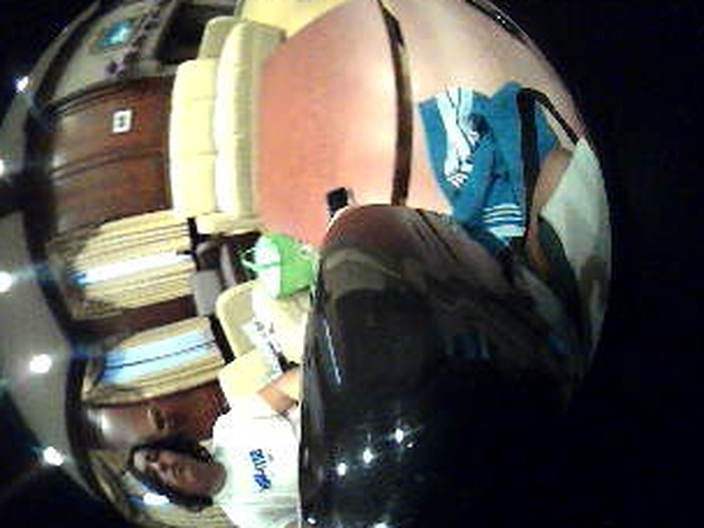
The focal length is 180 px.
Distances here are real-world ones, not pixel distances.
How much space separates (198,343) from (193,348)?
13.4 cm

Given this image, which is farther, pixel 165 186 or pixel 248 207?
pixel 165 186

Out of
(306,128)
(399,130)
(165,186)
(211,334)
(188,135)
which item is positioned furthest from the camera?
(211,334)

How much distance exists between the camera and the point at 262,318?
0.86 m

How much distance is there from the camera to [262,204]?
67.8 centimetres

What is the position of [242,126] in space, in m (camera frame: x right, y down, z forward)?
(-0.636, -0.879, 0.772)

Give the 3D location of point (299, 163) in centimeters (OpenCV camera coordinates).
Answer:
(-14.5, -30.8, 47.5)

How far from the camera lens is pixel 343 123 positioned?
1.139ft

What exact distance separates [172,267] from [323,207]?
11.198 feet

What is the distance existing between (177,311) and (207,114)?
358.8cm

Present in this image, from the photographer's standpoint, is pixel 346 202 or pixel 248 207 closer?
pixel 346 202

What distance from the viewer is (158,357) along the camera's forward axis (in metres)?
1.71

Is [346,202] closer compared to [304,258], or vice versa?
[346,202]

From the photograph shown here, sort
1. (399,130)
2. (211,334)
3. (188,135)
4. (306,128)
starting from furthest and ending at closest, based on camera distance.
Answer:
(211,334) → (188,135) → (306,128) → (399,130)

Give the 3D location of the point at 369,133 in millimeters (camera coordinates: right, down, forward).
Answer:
(51, -270, 323)

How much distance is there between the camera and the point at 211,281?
1.65 meters

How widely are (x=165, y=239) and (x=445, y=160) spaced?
354.0cm

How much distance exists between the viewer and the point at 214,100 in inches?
32.27

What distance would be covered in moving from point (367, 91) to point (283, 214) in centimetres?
46.8

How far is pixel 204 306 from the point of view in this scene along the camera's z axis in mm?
1573

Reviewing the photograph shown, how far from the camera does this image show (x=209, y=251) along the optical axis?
4.419ft

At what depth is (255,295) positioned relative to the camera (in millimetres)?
948

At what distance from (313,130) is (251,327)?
0.97m
